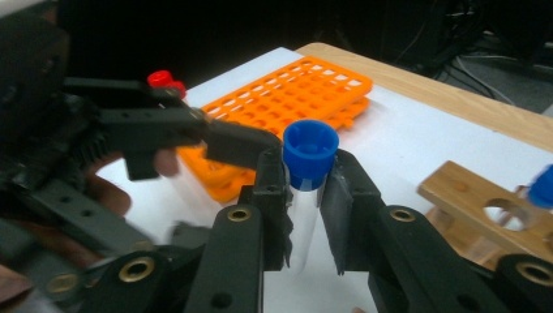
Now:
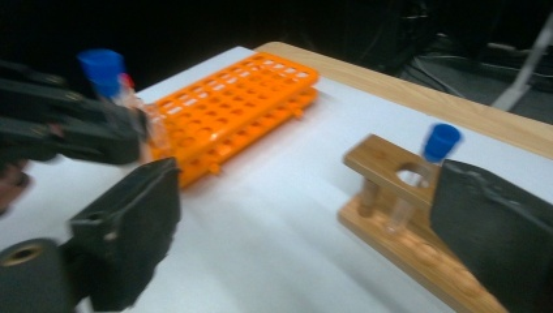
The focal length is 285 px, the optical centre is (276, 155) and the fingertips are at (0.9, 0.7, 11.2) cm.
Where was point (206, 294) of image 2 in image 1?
out of view
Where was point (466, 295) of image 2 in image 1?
out of view
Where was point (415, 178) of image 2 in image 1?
[501, 214]
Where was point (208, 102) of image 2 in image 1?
[255, 109]
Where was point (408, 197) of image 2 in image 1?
[501, 241]
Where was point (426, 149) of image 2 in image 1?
[534, 191]
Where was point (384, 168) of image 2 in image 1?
[468, 204]
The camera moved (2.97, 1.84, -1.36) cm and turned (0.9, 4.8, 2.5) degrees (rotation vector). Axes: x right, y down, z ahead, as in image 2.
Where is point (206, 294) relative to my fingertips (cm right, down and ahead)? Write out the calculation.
Match in image 1: out of view, so can't triangulate
Estimated depth ≈ 22.7 cm
Right of the camera = (x − centre x) × depth / focal length = (206 − 276) × 22.7 / 285 = -5.6 cm
Down from the camera = (y − centre y) × depth / focal length = (294 − 155) × 22.7 / 285 = 11.1 cm
From the fingertips = (right, down, depth) − fingertips = (-5.6, 11.1, 22.7) − (0.9, 0.7, 11.2) = (-6.5, 10.4, 11.5) cm
Between the fingers? no
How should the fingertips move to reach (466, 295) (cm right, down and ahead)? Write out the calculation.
Match in image 1: out of view, so can't triangulate
Estimated depth ≈ 19.3 cm
Right of the camera ≈ 13.1 cm
Down from the camera ≈ 9.6 cm
From the fingertips = (right, down, depth) − fingertips = (13.1, 9.6, 19.3) − (0.9, 0.7, 11.2) = (12.2, 8.9, 8.1) cm
Between the fingers? no
